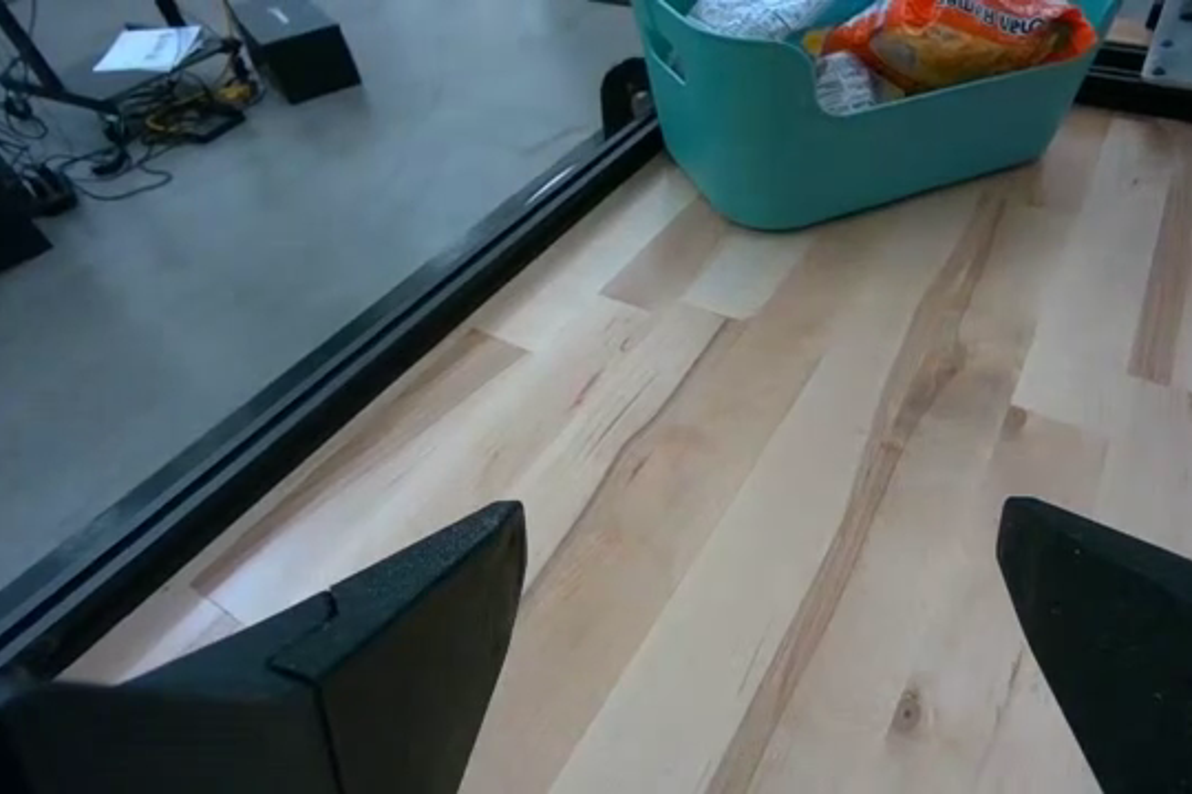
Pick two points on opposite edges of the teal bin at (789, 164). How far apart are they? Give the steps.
True size ≈ 24.5 cm
Edge pixels: (656, 105), (1039, 156)
Apparent size = √((1039 - 656)² + (156 - 105)²) = 386 px
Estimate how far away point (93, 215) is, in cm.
218.2
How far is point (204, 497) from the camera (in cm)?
29.2
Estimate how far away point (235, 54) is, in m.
2.639
